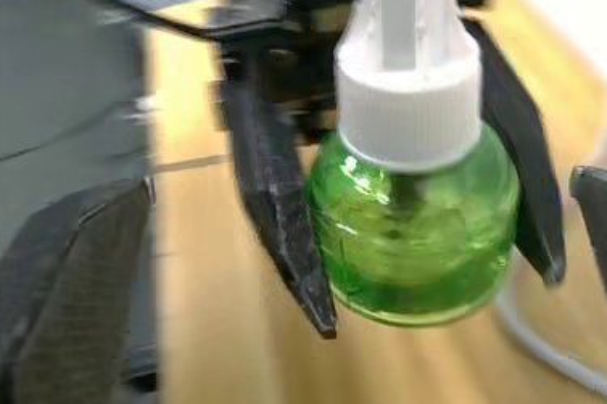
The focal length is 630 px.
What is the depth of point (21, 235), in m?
0.075
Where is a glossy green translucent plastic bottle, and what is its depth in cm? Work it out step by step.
Location: (416, 247)
Edge pixels: (318, 232), (514, 224)
Size in the image = sqrt((514 - 318)^2 + (232 - 224)^2) = 196 px
Actual size ≈ 3.7 cm
Depth = focal length * actual size / size in the image = 630 * 3.7 / 196 = 11.9 cm
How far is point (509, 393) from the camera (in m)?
0.266
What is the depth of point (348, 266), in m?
0.118
